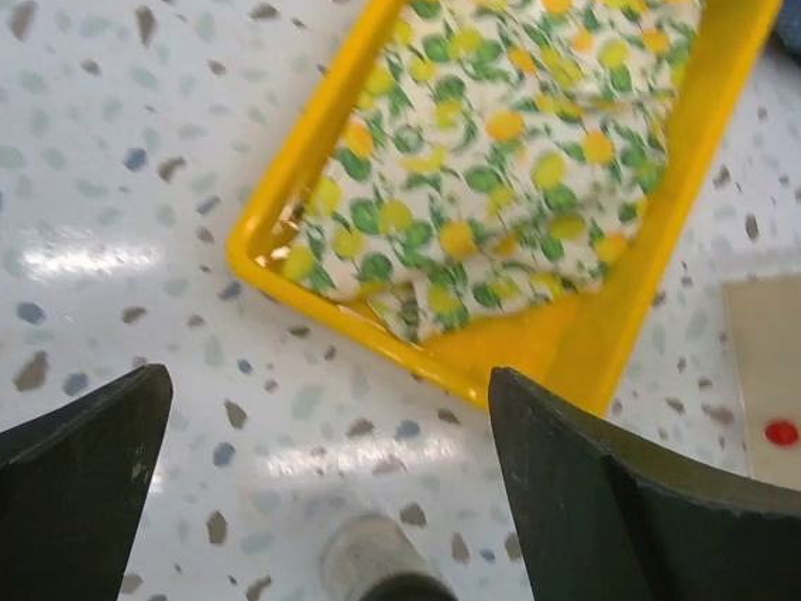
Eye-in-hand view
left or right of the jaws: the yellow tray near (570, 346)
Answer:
For the yellow tray near (570, 346), it's right.
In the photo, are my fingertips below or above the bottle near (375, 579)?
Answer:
The fingertips appear above the bottle near (375, 579) in the photo.
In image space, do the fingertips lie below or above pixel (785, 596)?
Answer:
The fingertips appear above pixel (785, 596) in the image.
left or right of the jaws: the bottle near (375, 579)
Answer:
For the bottle near (375, 579), it's right.
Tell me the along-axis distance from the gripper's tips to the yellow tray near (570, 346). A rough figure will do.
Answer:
Looks like 6 in.
